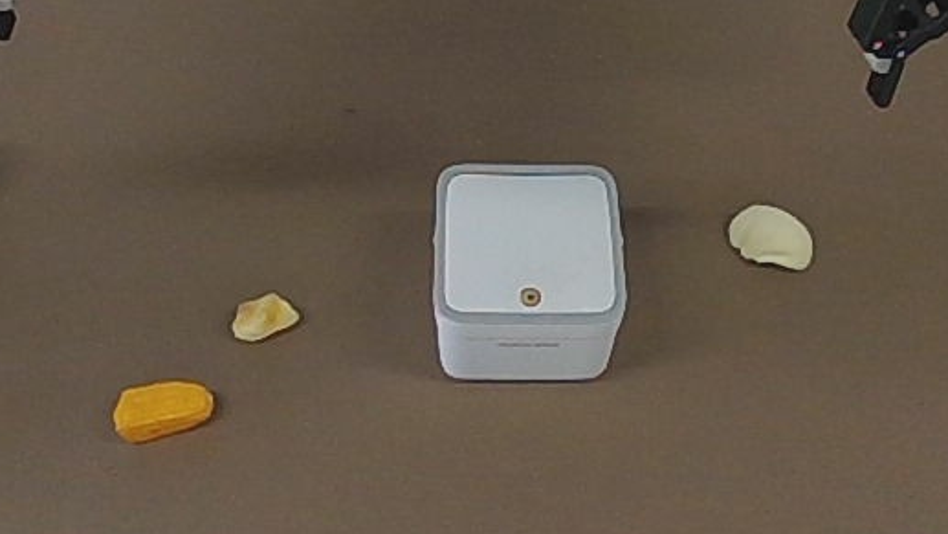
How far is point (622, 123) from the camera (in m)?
1.122
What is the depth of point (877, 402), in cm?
95.2
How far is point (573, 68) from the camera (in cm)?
116.9
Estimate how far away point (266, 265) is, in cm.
101.8
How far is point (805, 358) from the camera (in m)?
0.975
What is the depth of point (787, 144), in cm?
111.1
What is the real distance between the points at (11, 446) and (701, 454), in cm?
56.0
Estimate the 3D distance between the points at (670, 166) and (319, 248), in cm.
34.5
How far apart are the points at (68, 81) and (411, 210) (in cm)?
38.6
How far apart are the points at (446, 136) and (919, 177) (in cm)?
45.9
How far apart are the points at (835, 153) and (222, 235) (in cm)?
59.4
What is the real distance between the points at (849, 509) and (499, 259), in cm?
34.5
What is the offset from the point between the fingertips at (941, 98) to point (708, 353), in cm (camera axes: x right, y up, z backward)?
-10.7, -20.2, -24.0
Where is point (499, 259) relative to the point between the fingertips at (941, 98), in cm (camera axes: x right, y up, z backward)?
-28.8, -11.5, -14.6
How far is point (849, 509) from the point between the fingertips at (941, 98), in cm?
35.6
